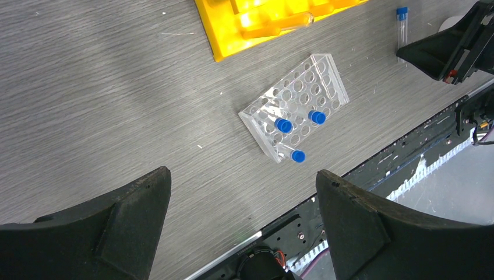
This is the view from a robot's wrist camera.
What distance is the yellow holed rack at column 244, row 23 from the robot's fingertips?
[a] 4.0 centimeters
[b] 19.3 centimeters
[c] 8.8 centimeters
=> b
